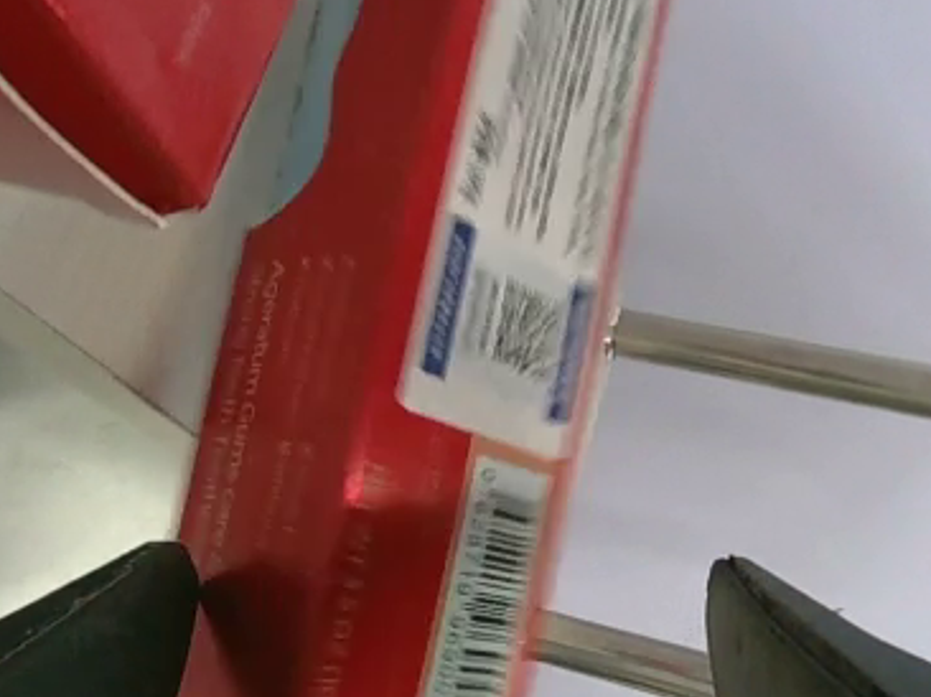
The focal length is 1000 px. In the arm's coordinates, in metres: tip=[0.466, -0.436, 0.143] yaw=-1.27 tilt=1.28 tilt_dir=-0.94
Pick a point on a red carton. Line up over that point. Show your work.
Red carton: at (54, 13)
Spot straight below the gripper: (446, 574)
Offset right in the picture: about -0.053 m
Offset up in the picture: about 0.086 m
Picture right, in the arm's axes = (cos(yaw), sin(yaw)) = (cos(-1.27), sin(-1.27)) = (0.296, -0.955)
Picture up, in the arm's axes = (-sin(yaw), cos(yaw)) = (0.955, 0.296)
Move = offset right * picture right + offset up * picture up = -0.053 * (0.296, -0.955) + 0.086 * (0.955, 0.296) = (0.066, 0.076) m
Goal = tip + move = (0.466, -0.436) + (0.066, 0.076) = (0.532, -0.360) m
Distance to move = sqrt(0.066^2 + 0.076^2) = 0.101 m
Lined up before moving (within 0.02 m)? 0.101 >= 0.02, so no
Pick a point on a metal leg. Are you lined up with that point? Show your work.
Metal leg: at (901, 385)
Spot straight below the gripper: (446, 574)
Offset right in the picture: about 0.345 m
Offset up in the picture: about -0.128 m (as if seen from straight overhead; perspective puts the point's pixel above the landing spot)
Picture right, in the arm's axes = (cos(yaw), sin(yaw)) = (cos(-1.27), sin(-1.27)) = (0.296, -0.955)
Picture up, in the arm's axes = (-sin(yaw), cos(yaw)) = (0.955, 0.296)
Move = offset right * picture right + offset up * picture up = 0.345 * (0.296, -0.955) + (-0.128) * (0.955, 0.296) = (-0.020, -0.367) m
Goal = tip + move = (0.466, -0.436) + (-0.020, -0.367) = (0.446, -0.803) m
Distance to move = sqrt((-0.020)^2 + (-0.367)^2) = 0.368 m
Lined up (within 0.02 m)? 0.368 >= 0.02, so no
